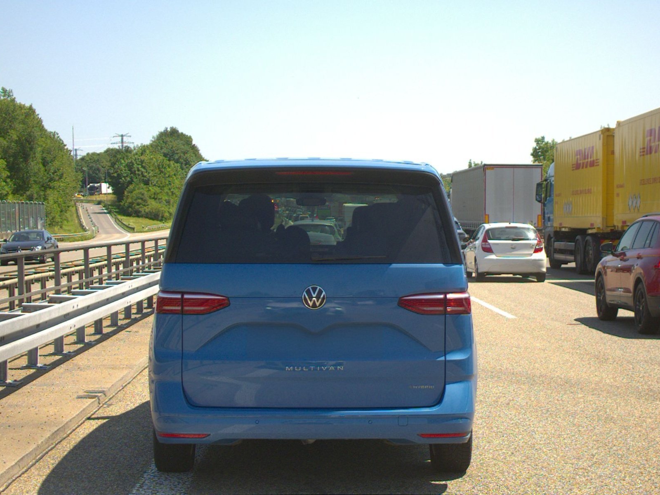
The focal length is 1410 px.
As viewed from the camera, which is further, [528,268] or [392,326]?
[528,268]

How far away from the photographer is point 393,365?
7.72 meters

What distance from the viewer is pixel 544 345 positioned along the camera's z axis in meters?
17.1

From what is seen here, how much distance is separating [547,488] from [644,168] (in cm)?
2652

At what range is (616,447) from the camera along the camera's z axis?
9.56m

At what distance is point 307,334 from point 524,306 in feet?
57.1

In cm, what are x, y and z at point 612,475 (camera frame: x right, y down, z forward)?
(170, 137, 851)

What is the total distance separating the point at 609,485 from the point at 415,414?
1333mm

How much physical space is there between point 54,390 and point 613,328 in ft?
33.8

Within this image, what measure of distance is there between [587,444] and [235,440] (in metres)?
3.03

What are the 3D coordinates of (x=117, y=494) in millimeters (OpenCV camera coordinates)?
(-1168, 1353, 7798)

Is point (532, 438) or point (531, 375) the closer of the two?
point (532, 438)

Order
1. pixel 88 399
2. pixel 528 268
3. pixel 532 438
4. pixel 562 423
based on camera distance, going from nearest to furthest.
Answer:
1. pixel 532 438
2. pixel 562 423
3. pixel 88 399
4. pixel 528 268

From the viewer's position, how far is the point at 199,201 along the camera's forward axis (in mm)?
7874

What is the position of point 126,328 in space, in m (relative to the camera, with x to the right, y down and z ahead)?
(-2.64, 1.04, 18.41)

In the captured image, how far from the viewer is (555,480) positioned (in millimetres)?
8414

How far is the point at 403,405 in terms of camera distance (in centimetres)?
771

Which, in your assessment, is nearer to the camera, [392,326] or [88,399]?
[392,326]

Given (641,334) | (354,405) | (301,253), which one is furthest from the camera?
(641,334)

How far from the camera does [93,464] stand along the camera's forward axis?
886 cm

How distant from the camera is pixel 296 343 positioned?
25.4 feet

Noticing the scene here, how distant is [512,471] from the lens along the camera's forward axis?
8.63 meters

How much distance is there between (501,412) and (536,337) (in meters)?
7.38
